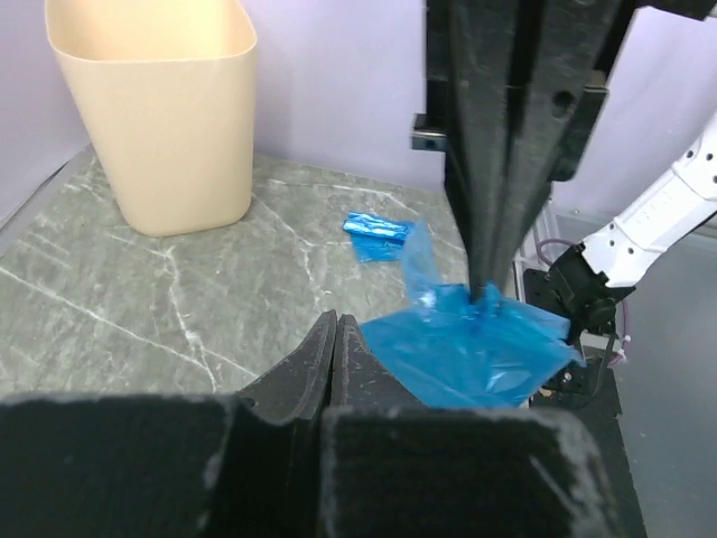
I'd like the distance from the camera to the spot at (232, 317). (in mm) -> It's roughly 564 millimeters from the lens.
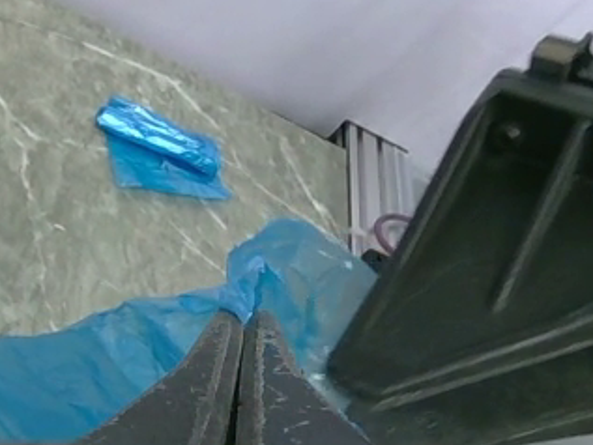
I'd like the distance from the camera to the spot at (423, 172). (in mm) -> It's roughly 911 millimeters from the lens.
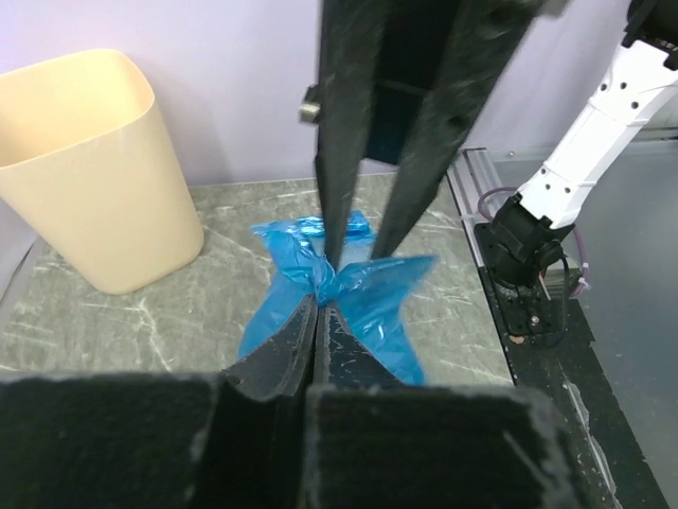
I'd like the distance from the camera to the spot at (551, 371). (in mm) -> It's roughly 533 millimeters from the lens.
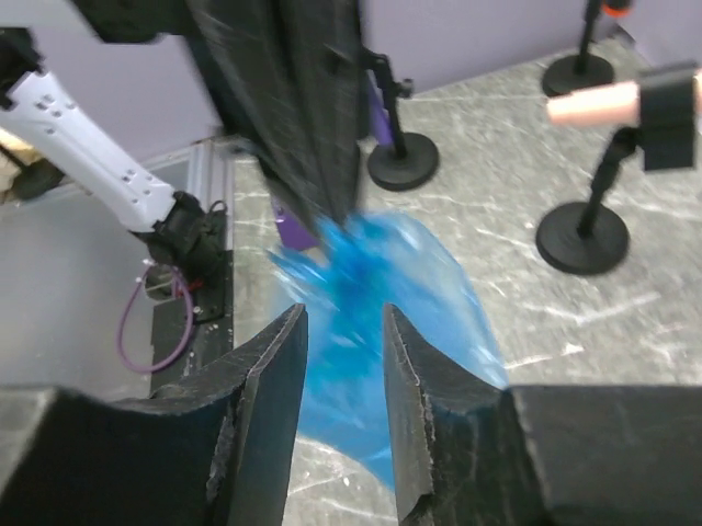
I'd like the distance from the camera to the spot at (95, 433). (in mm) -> It's roughly 39 millimeters from the lens.
